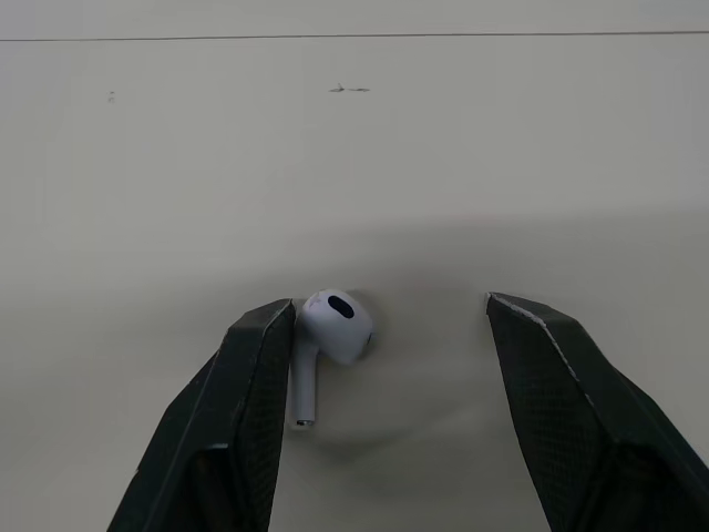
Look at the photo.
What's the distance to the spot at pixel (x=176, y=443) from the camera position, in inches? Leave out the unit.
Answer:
2.4
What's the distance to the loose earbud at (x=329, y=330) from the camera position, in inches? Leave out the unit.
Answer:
3.8
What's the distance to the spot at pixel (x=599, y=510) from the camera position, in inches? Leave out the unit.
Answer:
2.5
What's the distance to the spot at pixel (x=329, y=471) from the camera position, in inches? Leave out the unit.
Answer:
3.7
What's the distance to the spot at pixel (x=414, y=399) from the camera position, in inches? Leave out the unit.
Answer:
3.9
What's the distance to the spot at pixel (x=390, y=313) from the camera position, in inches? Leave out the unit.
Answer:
4.2
